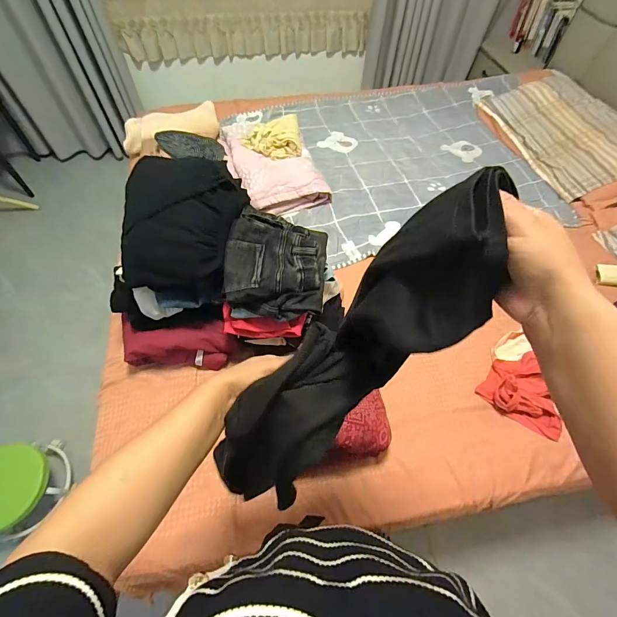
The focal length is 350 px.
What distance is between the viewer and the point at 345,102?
1669mm

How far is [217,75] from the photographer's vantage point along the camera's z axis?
208.9cm

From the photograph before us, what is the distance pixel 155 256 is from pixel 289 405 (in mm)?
513

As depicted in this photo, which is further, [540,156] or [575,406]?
[540,156]

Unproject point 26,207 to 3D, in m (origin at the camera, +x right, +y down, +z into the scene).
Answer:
(-1.619, -0.578, 1.981)

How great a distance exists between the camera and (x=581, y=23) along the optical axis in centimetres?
182.3

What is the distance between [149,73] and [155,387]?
74.82 inches

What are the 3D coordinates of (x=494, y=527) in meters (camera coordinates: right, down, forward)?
(0.627, 0.741, 1.168)

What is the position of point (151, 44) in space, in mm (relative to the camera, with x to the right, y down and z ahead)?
(-856, -1440, 1886)

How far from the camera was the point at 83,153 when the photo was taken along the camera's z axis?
220.0 cm

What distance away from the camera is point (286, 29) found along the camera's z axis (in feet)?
6.437

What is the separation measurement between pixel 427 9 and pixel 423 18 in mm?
46

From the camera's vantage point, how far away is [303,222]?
4.052 ft

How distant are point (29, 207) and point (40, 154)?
0.357 meters

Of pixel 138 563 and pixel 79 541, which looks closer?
pixel 79 541

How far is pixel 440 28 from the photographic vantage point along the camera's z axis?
6.853ft

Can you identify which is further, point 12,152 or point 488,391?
point 12,152

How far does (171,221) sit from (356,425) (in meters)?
0.576

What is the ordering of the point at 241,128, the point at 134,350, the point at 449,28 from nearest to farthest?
the point at 134,350 → the point at 241,128 → the point at 449,28

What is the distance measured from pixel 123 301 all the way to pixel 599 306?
92.2cm

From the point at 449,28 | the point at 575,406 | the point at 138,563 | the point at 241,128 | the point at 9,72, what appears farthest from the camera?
the point at 449,28

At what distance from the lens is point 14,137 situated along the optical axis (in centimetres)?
193.8

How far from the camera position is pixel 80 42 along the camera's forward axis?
172.0cm
